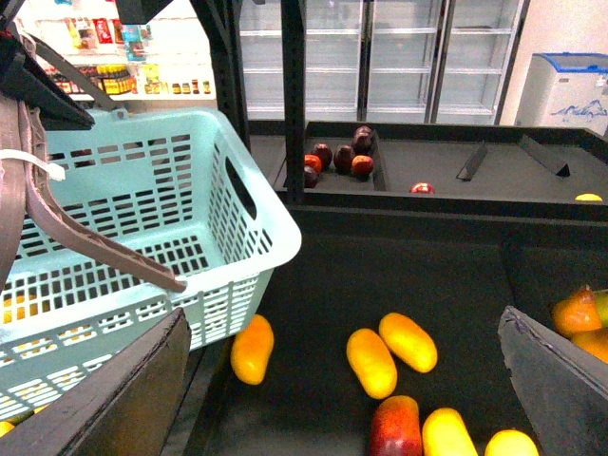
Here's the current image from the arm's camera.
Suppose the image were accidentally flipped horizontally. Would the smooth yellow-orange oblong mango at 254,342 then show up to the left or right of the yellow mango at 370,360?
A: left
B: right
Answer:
B
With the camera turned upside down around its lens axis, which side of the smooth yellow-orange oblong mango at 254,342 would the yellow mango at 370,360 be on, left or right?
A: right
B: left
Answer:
B
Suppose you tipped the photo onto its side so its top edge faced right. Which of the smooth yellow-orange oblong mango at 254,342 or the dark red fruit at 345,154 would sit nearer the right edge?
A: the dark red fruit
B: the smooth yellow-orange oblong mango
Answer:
A
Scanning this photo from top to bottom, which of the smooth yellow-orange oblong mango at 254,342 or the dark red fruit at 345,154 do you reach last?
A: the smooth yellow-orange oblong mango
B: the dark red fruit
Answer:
A
